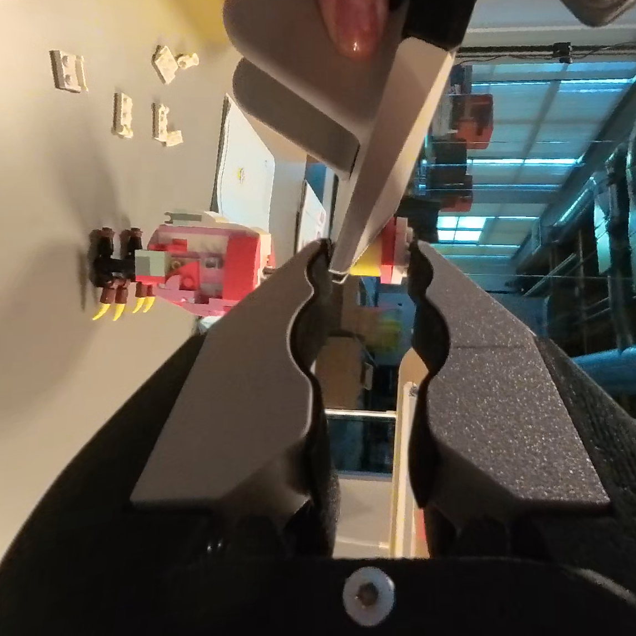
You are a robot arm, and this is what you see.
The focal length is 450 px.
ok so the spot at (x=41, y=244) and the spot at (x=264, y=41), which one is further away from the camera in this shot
The spot at (x=41, y=244).
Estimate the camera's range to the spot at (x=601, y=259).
430.2 cm.
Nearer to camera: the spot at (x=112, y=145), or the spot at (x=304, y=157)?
The spot at (x=112, y=145).
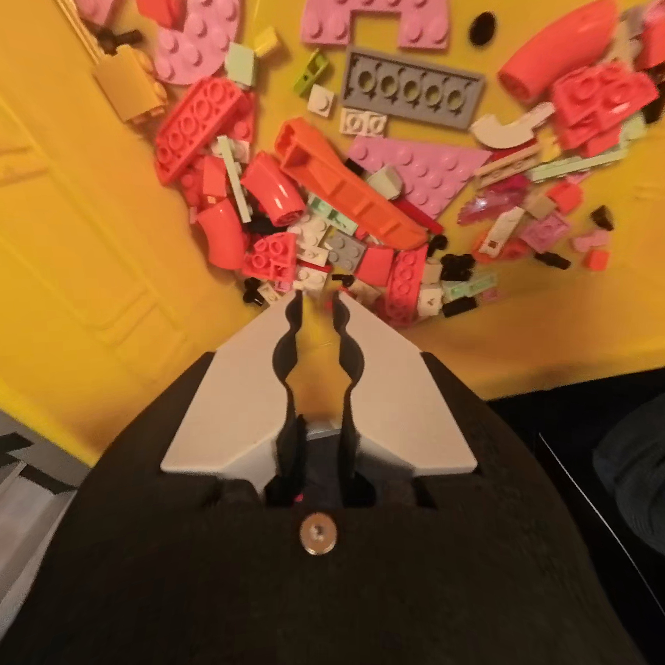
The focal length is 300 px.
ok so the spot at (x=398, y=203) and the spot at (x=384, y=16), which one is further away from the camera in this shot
The spot at (x=398, y=203).
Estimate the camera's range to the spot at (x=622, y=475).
31.3 cm.
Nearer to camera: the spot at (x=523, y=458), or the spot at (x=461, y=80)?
The spot at (x=523, y=458).
